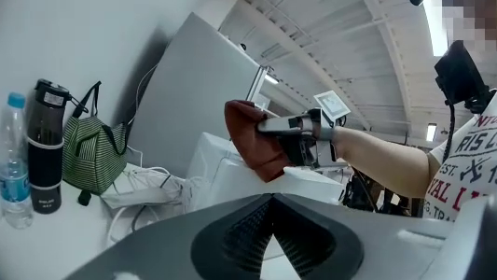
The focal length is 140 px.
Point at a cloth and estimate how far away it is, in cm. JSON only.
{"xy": [248, 143], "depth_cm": 25.6}
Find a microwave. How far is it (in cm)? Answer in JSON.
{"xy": [214, 173], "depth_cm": 23.3}
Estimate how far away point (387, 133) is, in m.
3.666
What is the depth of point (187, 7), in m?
0.703
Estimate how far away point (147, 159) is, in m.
0.506
